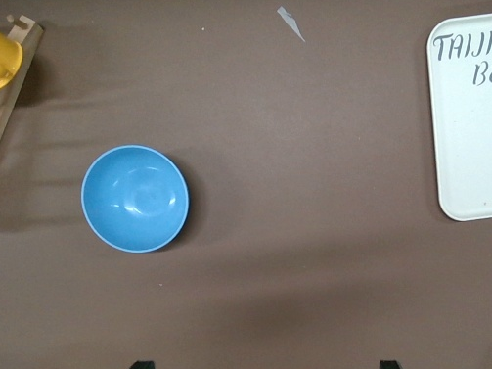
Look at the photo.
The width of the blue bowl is 131 mm.
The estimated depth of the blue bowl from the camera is 512 mm.
